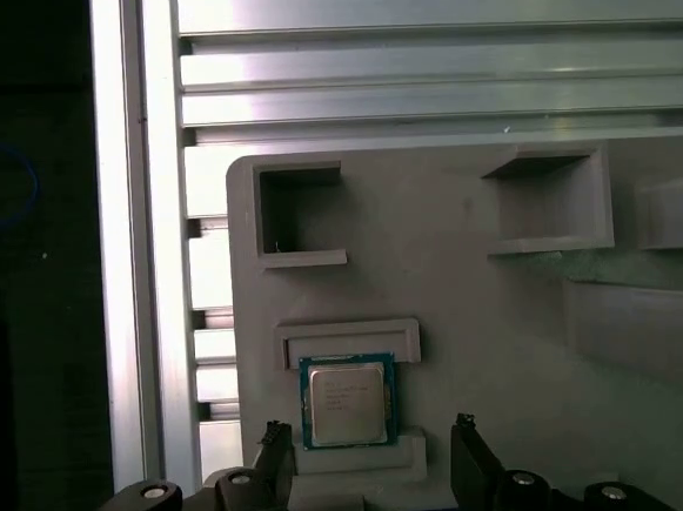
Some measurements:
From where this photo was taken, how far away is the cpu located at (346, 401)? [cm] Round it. around 18 cm
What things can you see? I can see a computer processor, a grey moulded tray, ridged metal panels, a thin blue cable and black gripper fingers.
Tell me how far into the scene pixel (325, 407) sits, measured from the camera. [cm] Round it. around 18 cm
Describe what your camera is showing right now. My two black gripper fingers are at the bottom of the view, above a grey moulded fixture with a small square chip sitting in it, on a ridged metal surface.
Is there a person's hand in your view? No, there's no hand in view.
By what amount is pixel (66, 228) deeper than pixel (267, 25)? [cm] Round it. around 83 cm
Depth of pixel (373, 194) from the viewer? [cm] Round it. around 20 cm
